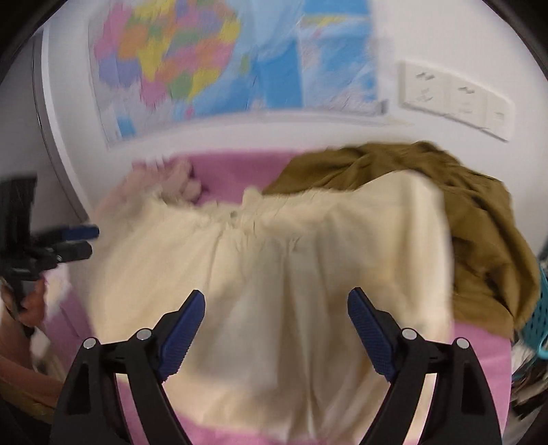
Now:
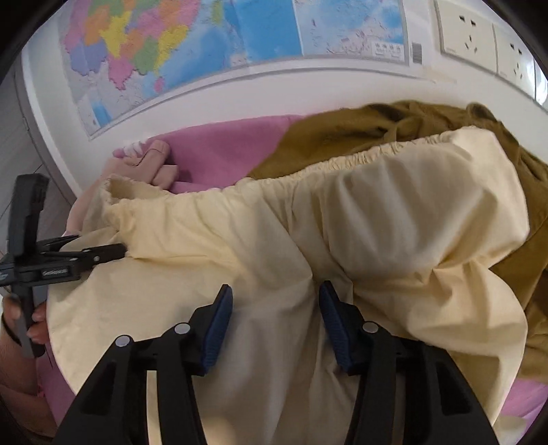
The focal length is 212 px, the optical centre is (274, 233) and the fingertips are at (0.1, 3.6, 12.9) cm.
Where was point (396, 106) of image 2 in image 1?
[362, 148]
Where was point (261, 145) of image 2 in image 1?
[269, 171]
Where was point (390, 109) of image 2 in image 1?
[358, 150]
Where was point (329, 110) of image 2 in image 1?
[319, 148]
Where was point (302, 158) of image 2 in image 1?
[299, 183]
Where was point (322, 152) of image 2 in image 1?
[312, 179]
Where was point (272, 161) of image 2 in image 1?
[277, 184]
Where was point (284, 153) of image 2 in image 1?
[286, 179]
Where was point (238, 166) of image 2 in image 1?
[250, 185]
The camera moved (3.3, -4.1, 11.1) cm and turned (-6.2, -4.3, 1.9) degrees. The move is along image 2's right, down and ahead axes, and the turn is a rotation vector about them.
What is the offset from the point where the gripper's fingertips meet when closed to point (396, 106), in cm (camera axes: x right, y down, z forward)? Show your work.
Same point in image 1: (362, 148)
Lens distortion: too large to triangulate
Depth ~ 17.4 cm
Right of the camera ~ 13.6 cm
Down from the camera ~ -14.1 cm
Offset = (right, down, depth) - fingertips = (13.6, -14.1, 17.4) - (0.1, 3.6, 12.9) = (13.5, -17.7, 4.5) cm
Between the fingers? no
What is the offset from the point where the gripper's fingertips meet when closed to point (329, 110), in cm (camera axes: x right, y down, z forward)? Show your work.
Same point in image 1: (319, 148)
Lens distortion: too large to triangulate
Depth ~ 26.2 cm
Right of the camera ~ 8.0 cm
Down from the camera ~ -18.0 cm
Offset = (right, down, depth) - fingertips = (8.0, -18.0, 26.2) - (0.1, 3.6, 12.9) = (7.9, -21.6, 13.3) cm
Between the fingers? no
